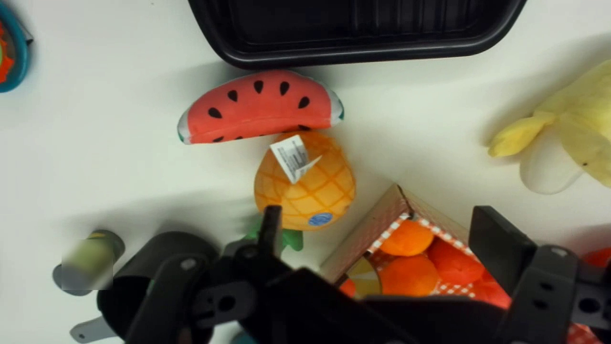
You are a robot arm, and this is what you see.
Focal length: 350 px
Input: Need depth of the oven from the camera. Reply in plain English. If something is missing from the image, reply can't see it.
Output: can't see it
Input: With the pineapple at 306,190 as zero, what's the depth of the spot at pixel 1,248? Reply in plain English. If something is missing from the image, reply can't see it.
Output: Along the optical axis, the spot at pixel 1,248 is offset behind the pineapple at 306,190 by 17.8 cm.
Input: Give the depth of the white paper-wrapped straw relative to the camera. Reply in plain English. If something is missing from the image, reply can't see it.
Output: can't see it
